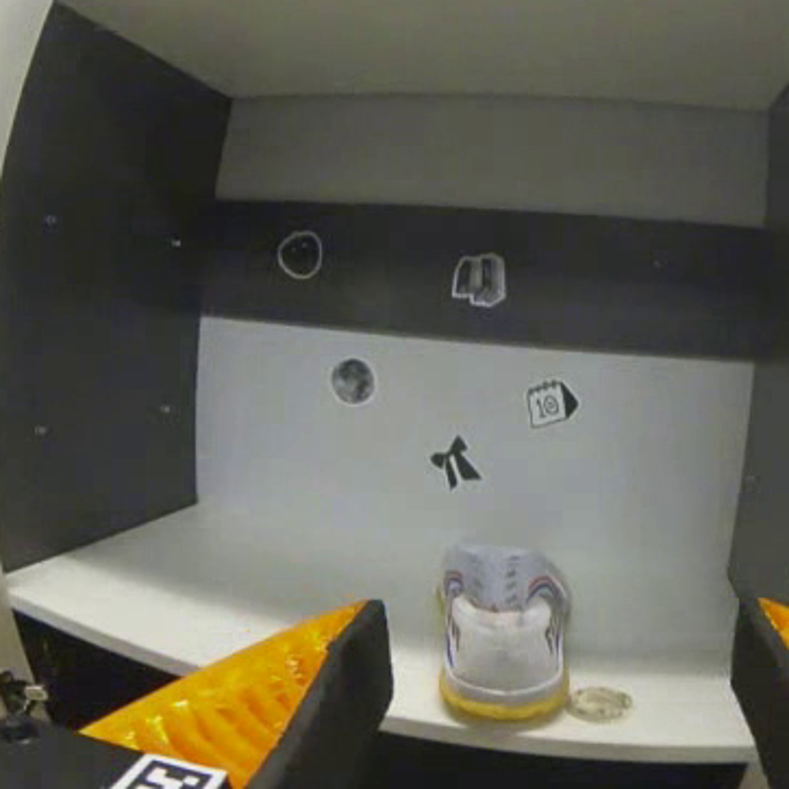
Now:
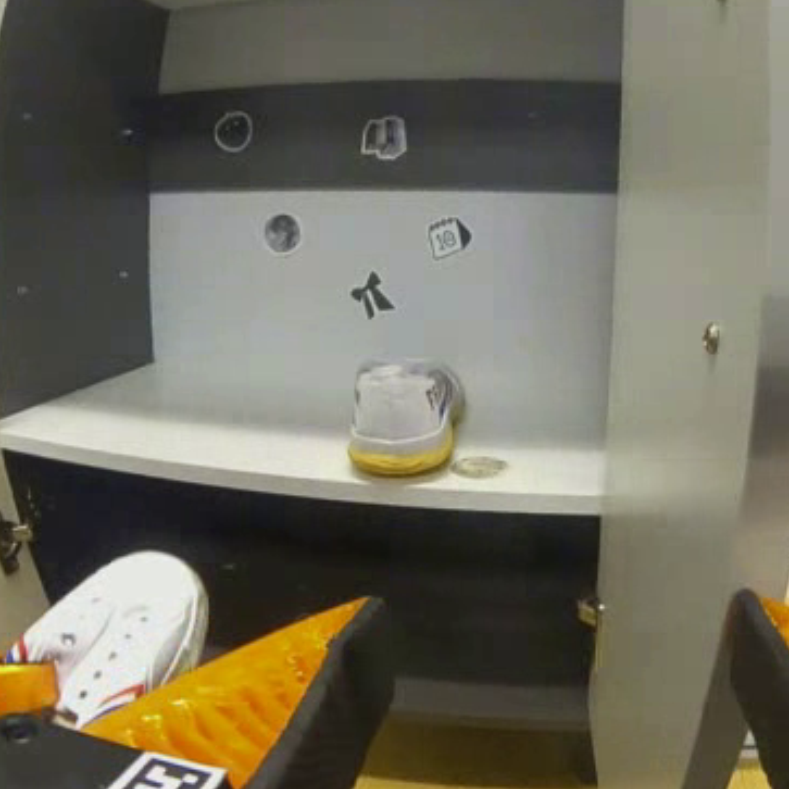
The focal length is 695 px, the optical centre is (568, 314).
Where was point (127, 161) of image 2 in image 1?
[172, 278]
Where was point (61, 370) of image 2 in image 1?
[84, 514]
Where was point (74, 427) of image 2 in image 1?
[102, 597]
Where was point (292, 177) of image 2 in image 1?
[368, 315]
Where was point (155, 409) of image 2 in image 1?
[198, 584]
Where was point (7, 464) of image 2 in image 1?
[19, 626]
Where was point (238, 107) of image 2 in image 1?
[307, 225]
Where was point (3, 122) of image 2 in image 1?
[16, 226]
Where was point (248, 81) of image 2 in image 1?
[322, 193]
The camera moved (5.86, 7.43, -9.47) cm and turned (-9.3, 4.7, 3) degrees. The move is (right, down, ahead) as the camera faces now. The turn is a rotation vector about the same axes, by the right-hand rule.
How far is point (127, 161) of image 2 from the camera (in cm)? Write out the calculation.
Same point in image 1: (172, 278)
Lens distortion: too large to triangulate
Estimated depth ≈ 58.5 cm
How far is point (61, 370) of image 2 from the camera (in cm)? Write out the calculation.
Same point in image 1: (84, 514)
Lens distortion: too large to triangulate
Estimated depth ≈ 50.4 cm
